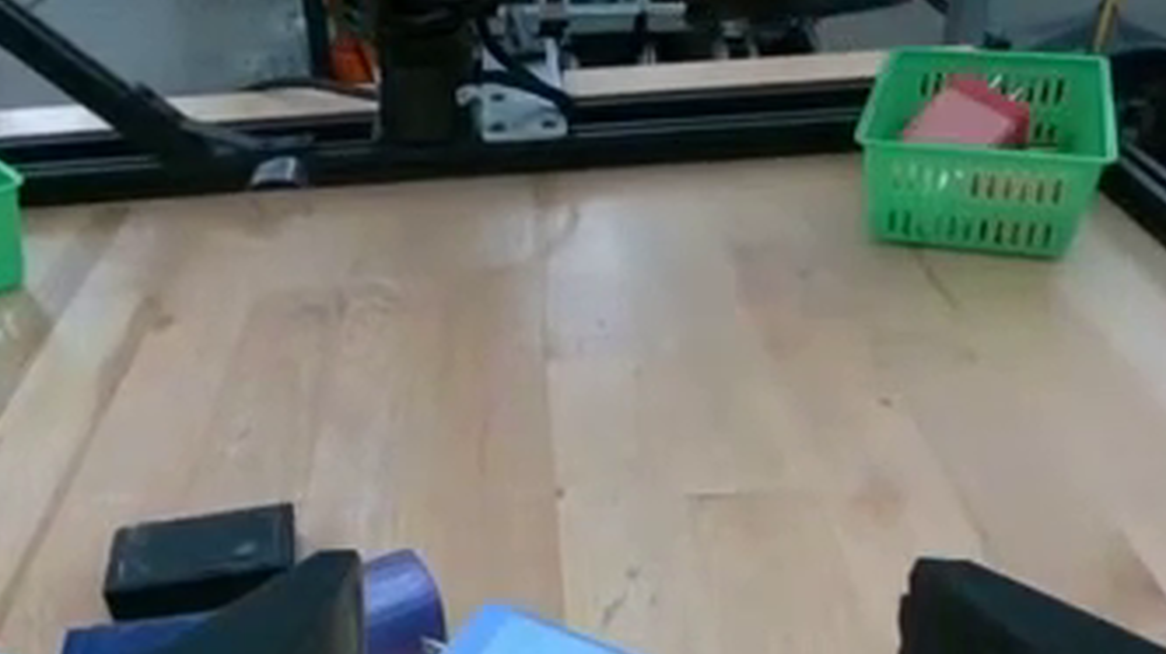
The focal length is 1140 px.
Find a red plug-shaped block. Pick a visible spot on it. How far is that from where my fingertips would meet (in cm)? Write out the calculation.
Where the fingertips would meet: pixel (628, 596), depth ≈ 10.9 cm
Red plug-shaped block: pixel (975, 117), depth ≈ 57.1 cm
Forward = object depth - fingertip depth = 57.1 - 10.9 = 46.2 cm
Right of the fingertips ≈ 22.0 cm
Down from the fingertips ≈ -16.3 cm
Straight-line distance = √(forward² + right² + down²) = √(46.2² + 22.0² + (-16.3)²) = 53.7 cm
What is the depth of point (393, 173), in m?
0.660
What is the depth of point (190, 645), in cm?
8.2
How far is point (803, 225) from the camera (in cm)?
58.6
